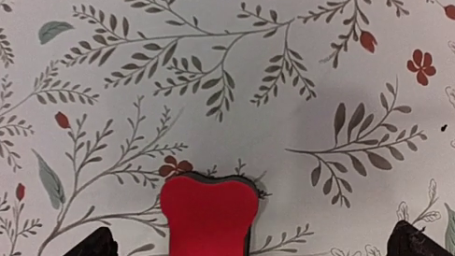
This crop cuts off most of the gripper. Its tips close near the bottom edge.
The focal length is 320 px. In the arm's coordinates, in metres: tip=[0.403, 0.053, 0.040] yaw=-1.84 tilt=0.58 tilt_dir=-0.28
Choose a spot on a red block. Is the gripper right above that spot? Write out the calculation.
Red block: pixel (206, 244)
Going straight down, the gripper lands at: (252, 226)
Error right in the picture ≈ -0.018 m
Error up in the picture ≈ -0.008 m
Picture right, in the arm's axes = (cos(yaw), sin(yaw)) = (cos(-1.84), sin(-1.84)) = (-0.266, -0.964)
Picture up, in the arm's axes = (-sin(yaw), cos(yaw)) = (0.964, -0.266)
Move = error right × picture right + error up × picture up = -0.018 × (-0.266, -0.964) + (-0.008) × (0.964, -0.266) = (-0.003, 0.019) m
Target = tip + move = (0.403, 0.053) + (-0.003, 0.019) = (0.400, 0.072) m
Distance to move = √((-0.003)² + 0.019²) = 0.019 m
Lined up (within 0.02 m)? 0.019 < 0.02, so yes
